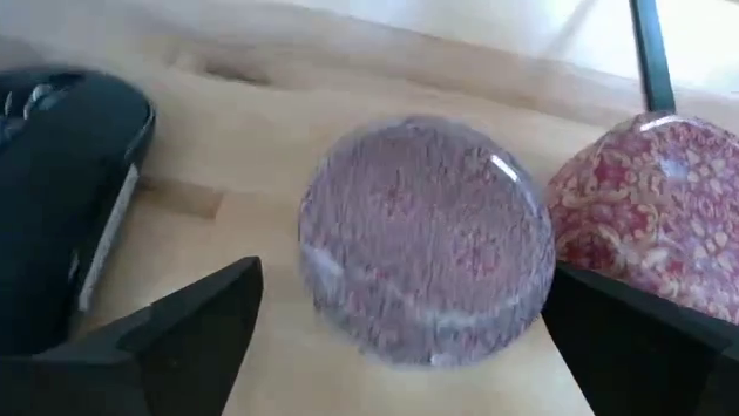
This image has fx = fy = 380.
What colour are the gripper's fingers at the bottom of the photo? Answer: The gripper's fingers are black.
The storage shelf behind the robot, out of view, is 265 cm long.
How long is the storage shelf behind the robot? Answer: 265 cm
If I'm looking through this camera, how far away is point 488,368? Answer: It's 0.110 metres away.
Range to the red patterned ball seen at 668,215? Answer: Close to 0.090 metres.
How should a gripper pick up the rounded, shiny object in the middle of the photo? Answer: Close the fingers gently and evenly on opposite sides so it doesn't slip or roll away.
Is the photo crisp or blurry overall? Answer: The photo is blurry overall, with soft edges and smeared detail.
